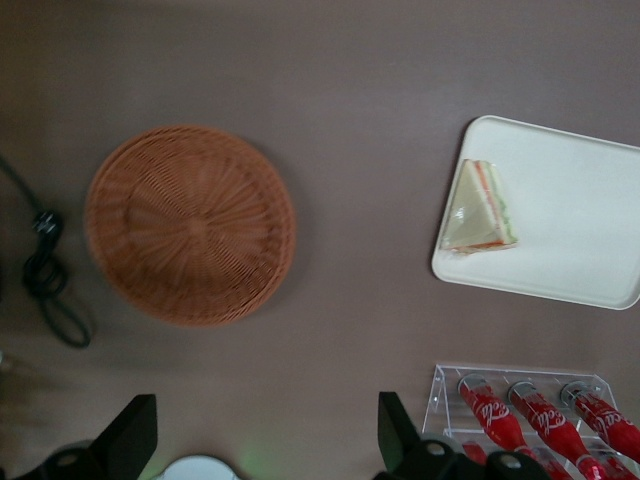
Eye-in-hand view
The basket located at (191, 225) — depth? 58.2 cm
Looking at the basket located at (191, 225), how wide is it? 29.4 cm
